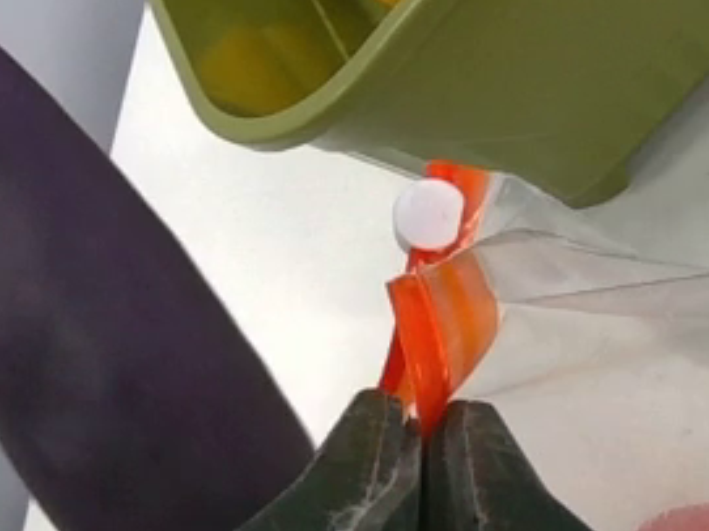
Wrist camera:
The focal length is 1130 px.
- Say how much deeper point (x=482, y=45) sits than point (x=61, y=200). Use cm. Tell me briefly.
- by 18.6 centimeters
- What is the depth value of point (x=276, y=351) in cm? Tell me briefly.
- 63.6 centimeters.
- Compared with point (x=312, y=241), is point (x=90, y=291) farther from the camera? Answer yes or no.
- no
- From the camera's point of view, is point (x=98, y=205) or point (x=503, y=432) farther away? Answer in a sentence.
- Point (x=98, y=205) is deeper.
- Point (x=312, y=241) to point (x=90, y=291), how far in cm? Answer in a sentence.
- It's about 45.0 centimeters.
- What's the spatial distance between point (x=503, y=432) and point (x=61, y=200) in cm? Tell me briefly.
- About 9.2 centimeters apart.
